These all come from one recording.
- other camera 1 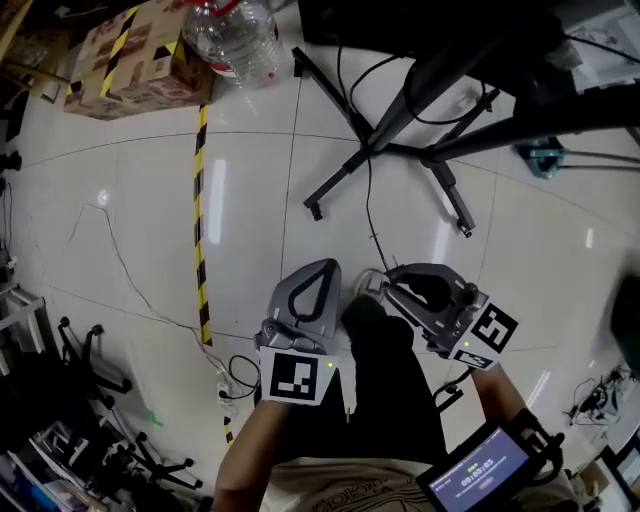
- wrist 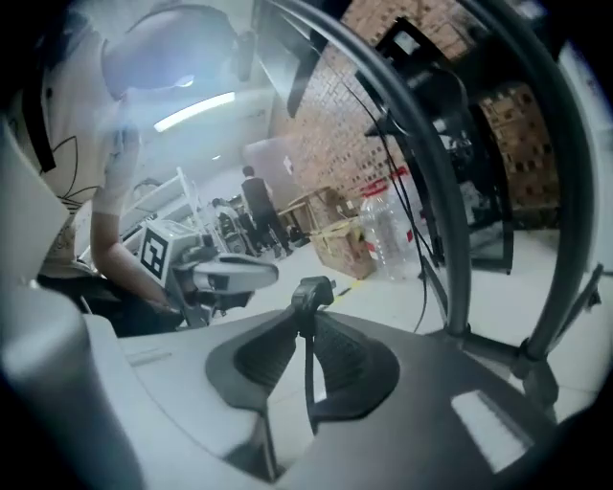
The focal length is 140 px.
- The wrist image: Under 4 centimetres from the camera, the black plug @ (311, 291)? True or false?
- false
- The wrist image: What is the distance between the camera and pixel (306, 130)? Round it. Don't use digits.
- one hundred fifty-five centimetres
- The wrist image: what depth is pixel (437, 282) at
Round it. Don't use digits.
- thirty-eight centimetres
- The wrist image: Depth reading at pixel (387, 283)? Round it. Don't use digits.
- seventy centimetres
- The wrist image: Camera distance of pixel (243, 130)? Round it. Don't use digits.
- two hundred forty-two centimetres
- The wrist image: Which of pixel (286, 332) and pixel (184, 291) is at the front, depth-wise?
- pixel (286, 332)
